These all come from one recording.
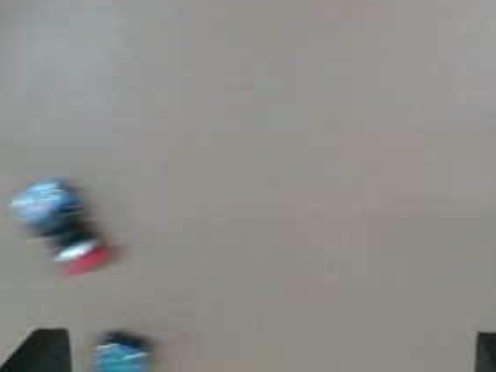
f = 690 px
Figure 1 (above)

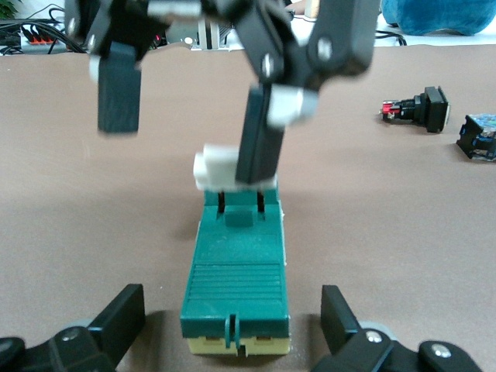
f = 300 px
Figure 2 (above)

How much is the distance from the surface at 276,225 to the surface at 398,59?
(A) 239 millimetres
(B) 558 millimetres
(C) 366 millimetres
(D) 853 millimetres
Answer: (B) 558 millimetres
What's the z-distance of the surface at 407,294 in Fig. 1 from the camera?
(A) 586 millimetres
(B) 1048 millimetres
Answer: (A) 586 millimetres
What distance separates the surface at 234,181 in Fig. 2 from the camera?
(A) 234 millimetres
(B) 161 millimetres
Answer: (B) 161 millimetres
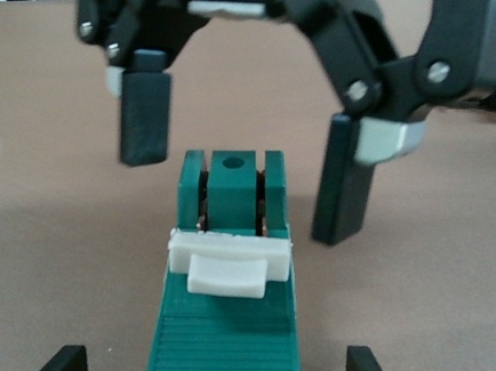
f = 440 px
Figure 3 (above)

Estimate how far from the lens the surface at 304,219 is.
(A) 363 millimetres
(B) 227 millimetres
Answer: (B) 227 millimetres
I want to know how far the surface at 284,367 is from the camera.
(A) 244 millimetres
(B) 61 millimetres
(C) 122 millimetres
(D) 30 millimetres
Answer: (C) 122 millimetres
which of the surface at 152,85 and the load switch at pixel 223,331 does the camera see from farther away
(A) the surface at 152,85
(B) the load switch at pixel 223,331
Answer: (A) the surface at 152,85
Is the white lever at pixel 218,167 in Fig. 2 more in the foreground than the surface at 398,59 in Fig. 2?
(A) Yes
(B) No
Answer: (A) Yes
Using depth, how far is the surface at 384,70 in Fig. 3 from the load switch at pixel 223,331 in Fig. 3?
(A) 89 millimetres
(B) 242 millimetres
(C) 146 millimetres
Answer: (A) 89 millimetres
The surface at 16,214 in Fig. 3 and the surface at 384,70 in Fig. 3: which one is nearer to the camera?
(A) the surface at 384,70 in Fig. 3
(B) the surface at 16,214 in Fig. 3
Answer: (A) the surface at 384,70 in Fig. 3
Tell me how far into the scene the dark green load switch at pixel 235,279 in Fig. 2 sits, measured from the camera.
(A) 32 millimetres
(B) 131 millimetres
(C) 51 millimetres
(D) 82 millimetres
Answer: (B) 131 millimetres
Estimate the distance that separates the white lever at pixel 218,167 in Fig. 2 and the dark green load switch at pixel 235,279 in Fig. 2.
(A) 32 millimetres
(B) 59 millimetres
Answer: (B) 59 millimetres
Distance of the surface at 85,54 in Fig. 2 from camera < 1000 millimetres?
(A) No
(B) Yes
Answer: (B) Yes
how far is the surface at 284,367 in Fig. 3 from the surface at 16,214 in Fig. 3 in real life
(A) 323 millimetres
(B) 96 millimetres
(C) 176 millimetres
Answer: (C) 176 millimetres
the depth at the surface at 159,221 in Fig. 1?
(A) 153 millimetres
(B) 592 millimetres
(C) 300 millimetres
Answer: (B) 592 millimetres
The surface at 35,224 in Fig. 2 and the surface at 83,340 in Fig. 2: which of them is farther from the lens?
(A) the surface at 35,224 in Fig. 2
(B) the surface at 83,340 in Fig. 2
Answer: (A) the surface at 35,224 in Fig. 2
